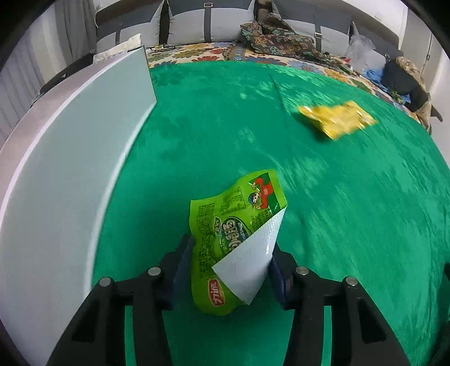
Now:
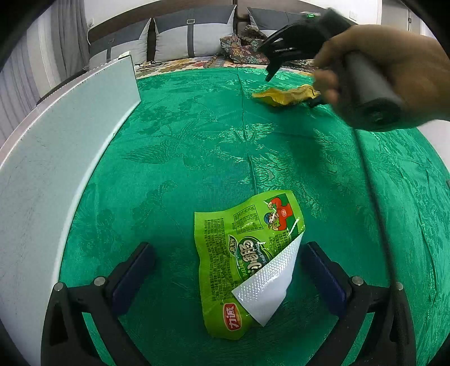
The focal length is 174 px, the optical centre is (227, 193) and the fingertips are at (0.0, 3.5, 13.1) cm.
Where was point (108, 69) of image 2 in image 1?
[120, 64]
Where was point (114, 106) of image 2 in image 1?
[130, 107]
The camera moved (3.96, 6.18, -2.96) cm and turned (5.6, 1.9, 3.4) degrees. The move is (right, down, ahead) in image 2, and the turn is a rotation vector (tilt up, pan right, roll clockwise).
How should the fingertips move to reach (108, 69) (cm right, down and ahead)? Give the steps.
Match in image 1: (120, 64)
Lens distortion: too large to triangulate
Depth by eye ≈ 14.7 cm
Right of the camera ≈ -16.1 cm
Down from the camera ≈ -16.8 cm
From the fingertips = (right, down, depth) - fingertips = (-16.1, -16.8, 14.7) - (0.0, 3.5, 13.1) = (-16.1, -20.3, 1.6) cm
Would closing now pinch that exact spot? no
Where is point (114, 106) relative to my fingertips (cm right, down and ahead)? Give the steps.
Match in image 1: (130, 107)
Lens distortion: too large to triangulate
Depth by eye ≈ 18.8 cm
Right of the camera ≈ -16.3 cm
Down from the camera ≈ -12.5 cm
From the fingertips = (right, down, depth) - fingertips = (-16.3, -12.5, 18.8) - (0.0, 3.5, 13.1) = (-16.3, -16.0, 5.7) cm
Would closing now pinch that exact spot? no
